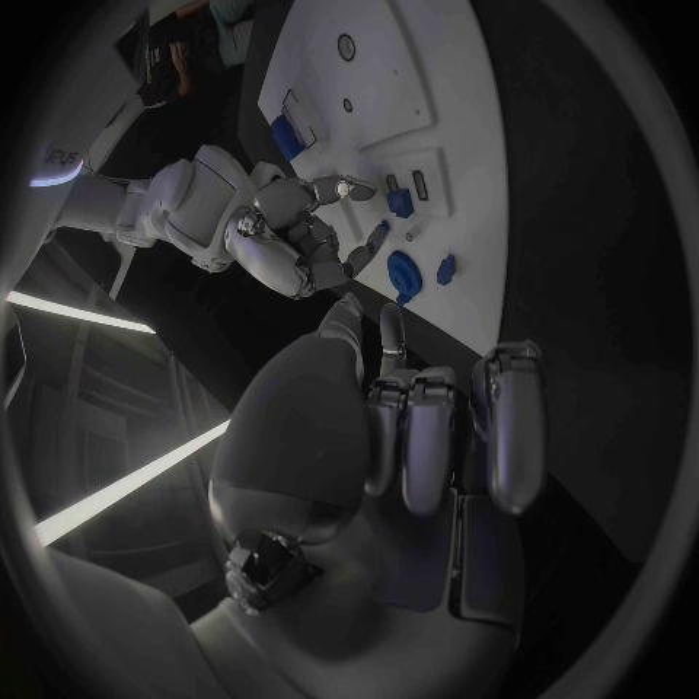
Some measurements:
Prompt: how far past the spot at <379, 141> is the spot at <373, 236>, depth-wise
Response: 84 mm

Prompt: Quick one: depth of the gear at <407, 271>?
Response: 251 mm

